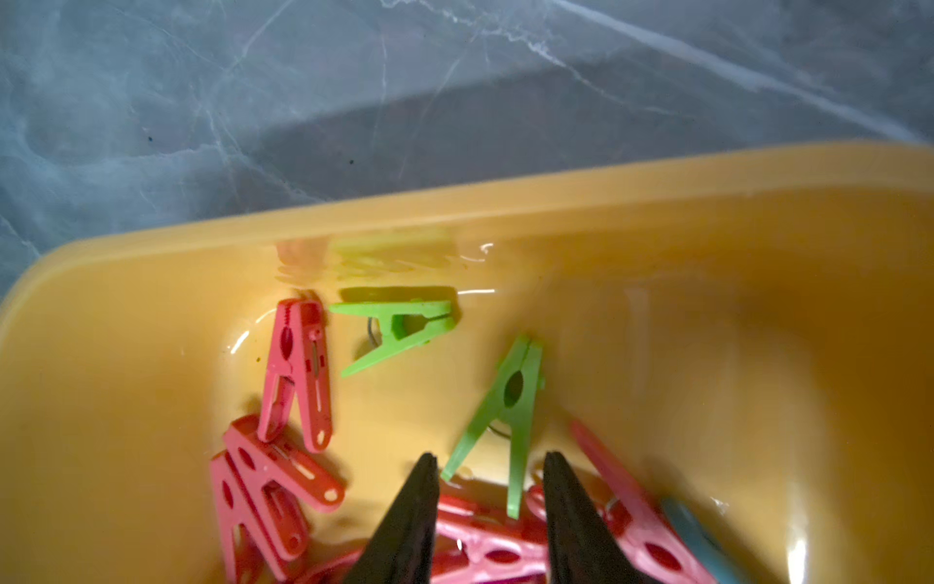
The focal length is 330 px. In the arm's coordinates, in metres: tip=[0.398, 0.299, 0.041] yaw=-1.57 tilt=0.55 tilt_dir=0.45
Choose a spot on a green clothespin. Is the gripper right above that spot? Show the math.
Green clothespin: pixel (511, 406)
Going straight down, the gripper lands at: (497, 436)
Offset right in the picture ≈ 0.005 m
Offset up in the picture ≈ 0.011 m
Picture right, in the arm's axes = (cos(yaw), sin(yaw)) = (cos(-1.57), sin(-1.57)) = (0.001, -1.000)
Picture up, in the arm's axes = (-sin(yaw), cos(yaw)) = (1.000, 0.001)
Move = offset right × picture right + offset up × picture up = 0.005 × (0.001, -1.000) + 0.011 × (1.000, 0.001) = (0.011, -0.005) m
New position = tip + move = (0.398, 0.299) + (0.011, -0.005) = (0.409, 0.294) m
Length of the move = √(0.011² + (-0.005)²) = 0.012 m
Lined up (within 0.02 m)? 0.012 < 0.02, so yes
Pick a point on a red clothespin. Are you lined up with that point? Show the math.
Red clothespin: pixel (296, 368)
Going straight down, the gripper lands at: (497, 436)
Offset right in the picture ≈ -0.077 m
Offset up in the picture ≈ 0.020 m
Picture right, in the arm's axes = (cos(yaw), sin(yaw)) = (cos(-1.57), sin(-1.57)) = (0.001, -1.000)
Picture up, in the arm's axes = (-sin(yaw), cos(yaw)) = (1.000, 0.001)
Move = offset right × picture right + offset up × picture up = -0.077 × (0.001, -1.000) + 0.020 × (1.000, 0.001) = (0.020, 0.077) m
New position = tip + move = (0.398, 0.299) + (0.020, 0.077) = (0.418, 0.376) m
Length of the move = √(0.020² + 0.077²) = 0.080 m
Lined up (within 0.02 m)? 0.080 ≥ 0.02, so no
